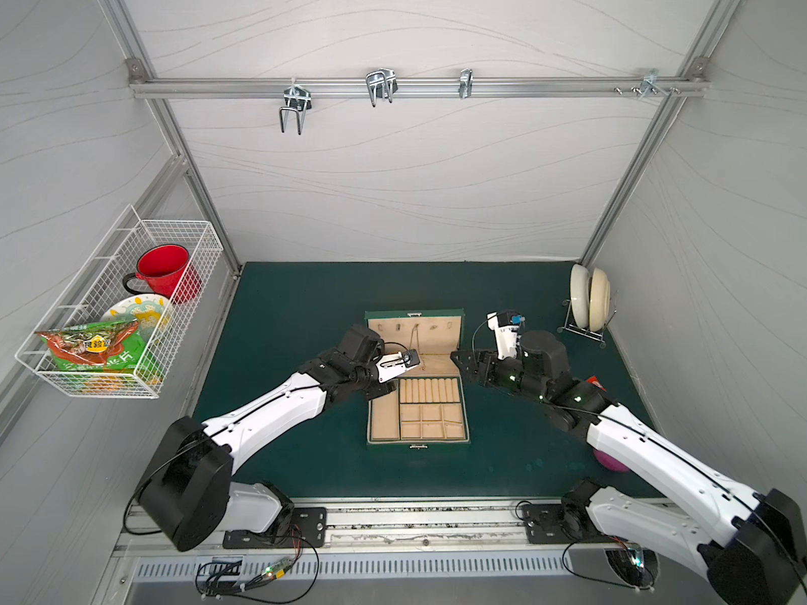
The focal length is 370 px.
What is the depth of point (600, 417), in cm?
53.7
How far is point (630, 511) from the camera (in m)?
0.583
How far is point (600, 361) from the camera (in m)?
1.020
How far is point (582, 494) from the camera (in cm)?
69.8
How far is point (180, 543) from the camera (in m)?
0.409
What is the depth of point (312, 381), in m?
0.586
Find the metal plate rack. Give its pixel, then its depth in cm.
(598, 336), 101.6 cm
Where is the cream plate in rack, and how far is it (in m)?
(599, 293), 0.942 m
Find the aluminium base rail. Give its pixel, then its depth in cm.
(482, 525), 76.8 cm
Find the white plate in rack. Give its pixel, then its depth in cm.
(580, 274), 98.0 cm
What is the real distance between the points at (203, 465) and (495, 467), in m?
0.632
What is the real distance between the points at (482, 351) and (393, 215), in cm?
59.3
